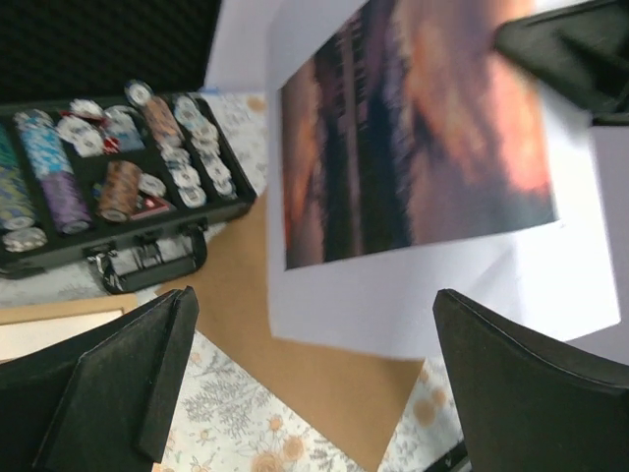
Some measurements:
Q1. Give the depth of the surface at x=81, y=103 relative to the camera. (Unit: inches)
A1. Around 22.4 in.

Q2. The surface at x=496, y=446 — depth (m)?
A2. Around 0.097 m.

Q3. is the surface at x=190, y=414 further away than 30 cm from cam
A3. Yes.

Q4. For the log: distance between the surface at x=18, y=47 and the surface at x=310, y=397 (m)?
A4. Around 0.554 m.

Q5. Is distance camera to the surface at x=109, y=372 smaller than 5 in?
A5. Yes.

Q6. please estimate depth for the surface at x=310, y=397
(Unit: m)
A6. Around 0.571 m.

